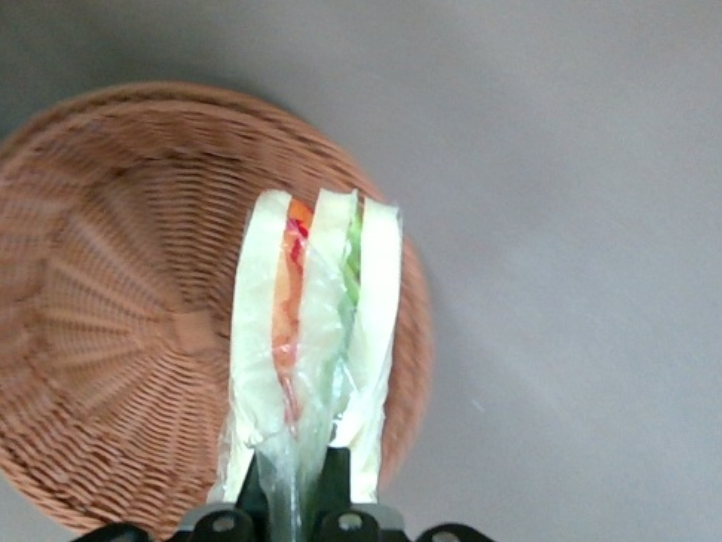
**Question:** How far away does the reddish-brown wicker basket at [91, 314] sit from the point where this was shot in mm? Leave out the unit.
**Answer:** 373

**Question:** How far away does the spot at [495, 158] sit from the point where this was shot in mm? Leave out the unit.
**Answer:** 357

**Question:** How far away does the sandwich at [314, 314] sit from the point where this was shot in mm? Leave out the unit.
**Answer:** 155

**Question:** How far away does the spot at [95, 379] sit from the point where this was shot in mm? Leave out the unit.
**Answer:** 381

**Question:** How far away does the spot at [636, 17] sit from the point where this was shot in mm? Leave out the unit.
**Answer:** 339

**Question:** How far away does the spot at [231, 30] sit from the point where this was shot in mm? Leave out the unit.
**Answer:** 350

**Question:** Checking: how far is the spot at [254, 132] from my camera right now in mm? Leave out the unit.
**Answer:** 311

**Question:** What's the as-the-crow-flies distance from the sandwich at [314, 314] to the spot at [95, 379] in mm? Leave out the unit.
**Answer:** 287

